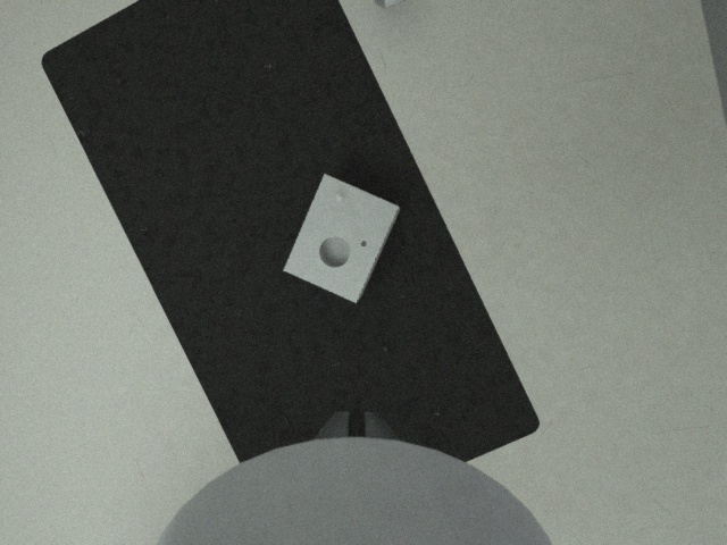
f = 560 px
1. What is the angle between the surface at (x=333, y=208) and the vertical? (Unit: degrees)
90 degrees.
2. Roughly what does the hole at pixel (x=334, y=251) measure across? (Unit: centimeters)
2.2cm.
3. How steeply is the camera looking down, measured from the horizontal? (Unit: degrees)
84 degrees.
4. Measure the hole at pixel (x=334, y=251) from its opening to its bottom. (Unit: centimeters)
1.6cm.
